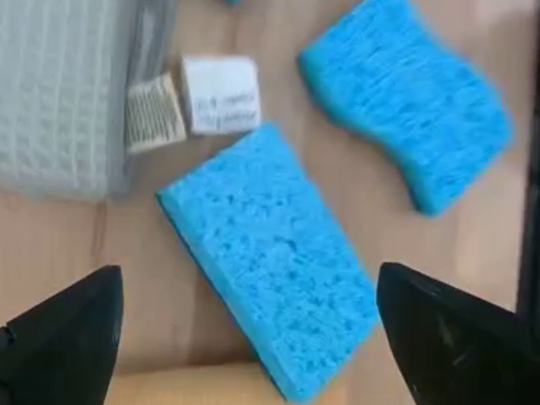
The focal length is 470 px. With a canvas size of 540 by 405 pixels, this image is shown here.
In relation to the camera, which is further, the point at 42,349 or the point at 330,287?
the point at 330,287

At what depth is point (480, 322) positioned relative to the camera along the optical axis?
0.262 ft

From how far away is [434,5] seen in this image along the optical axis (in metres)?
0.257

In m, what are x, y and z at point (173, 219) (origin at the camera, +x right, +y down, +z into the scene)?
(-0.039, 0.007, 0.184)

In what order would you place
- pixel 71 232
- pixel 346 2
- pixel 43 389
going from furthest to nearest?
pixel 346 2 > pixel 71 232 > pixel 43 389

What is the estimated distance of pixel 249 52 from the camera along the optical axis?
218 millimetres

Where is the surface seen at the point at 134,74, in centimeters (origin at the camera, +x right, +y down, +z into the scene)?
(-5.2, -4.9, 17.3)

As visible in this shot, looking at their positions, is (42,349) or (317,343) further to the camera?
(317,343)

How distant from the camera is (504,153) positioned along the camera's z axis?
27.7 cm

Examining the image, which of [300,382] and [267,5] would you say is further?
[267,5]

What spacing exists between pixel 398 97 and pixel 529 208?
115 mm

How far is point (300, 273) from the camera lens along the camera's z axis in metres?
0.199

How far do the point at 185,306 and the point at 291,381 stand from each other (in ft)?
0.182

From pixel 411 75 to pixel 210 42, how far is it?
96 millimetres

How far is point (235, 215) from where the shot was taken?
18.8 cm

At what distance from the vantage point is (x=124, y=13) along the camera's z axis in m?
0.170

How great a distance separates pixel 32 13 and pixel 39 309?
0.422ft

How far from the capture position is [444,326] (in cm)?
8.7

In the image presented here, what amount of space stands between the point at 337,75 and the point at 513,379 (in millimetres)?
168

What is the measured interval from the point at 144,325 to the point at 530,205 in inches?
8.82

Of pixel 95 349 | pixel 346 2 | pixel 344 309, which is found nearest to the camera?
pixel 95 349

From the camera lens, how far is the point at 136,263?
0.199 m

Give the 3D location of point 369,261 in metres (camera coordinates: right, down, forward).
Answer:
(0.049, 0.030, 0.246)
